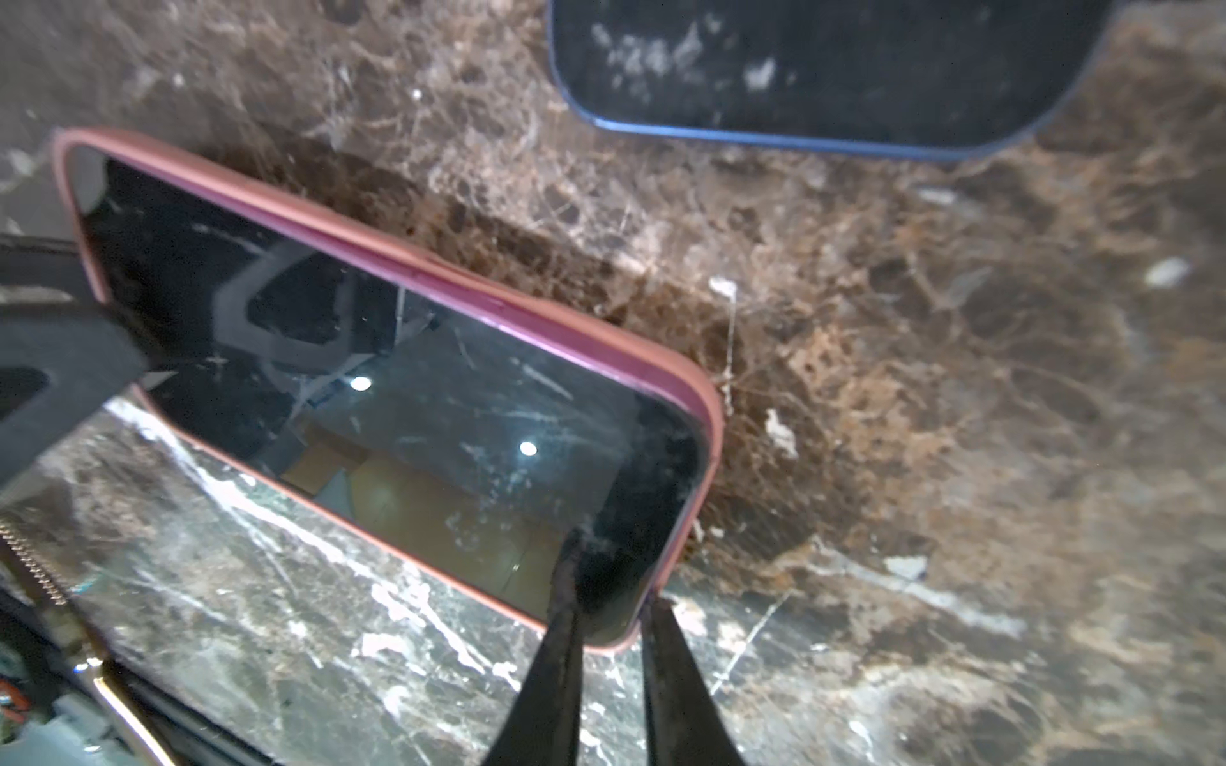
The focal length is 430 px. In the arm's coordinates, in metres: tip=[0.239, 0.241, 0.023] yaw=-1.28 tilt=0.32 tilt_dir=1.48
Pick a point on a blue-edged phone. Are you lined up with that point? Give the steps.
Blue-edged phone: at (829, 66)
Going straight down, the gripper lands at: (608, 624)
Offset right in the picture ≈ 0.029 m
Offset up in the picture ≈ 0.097 m
Picture right, in the arm's axes = (cos(yaw), sin(yaw)) = (cos(-1.28), sin(-1.28)) = (0.287, -0.958)
Picture up, in the arm's axes = (-sin(yaw), cos(yaw)) = (0.958, 0.287)
Move = offset right × picture right + offset up × picture up = 0.029 × (0.287, -0.958) + 0.097 × (0.958, 0.287) = (0.101, 0.000) m
Goal = tip + move = (0.239, 0.241) + (0.101, 0.000) = (0.340, 0.241) m
Distance to move = √(0.101² + 0.000²) = 0.101 m
Lined up (within 0.02 m)? 0.101 ≥ 0.02, so no
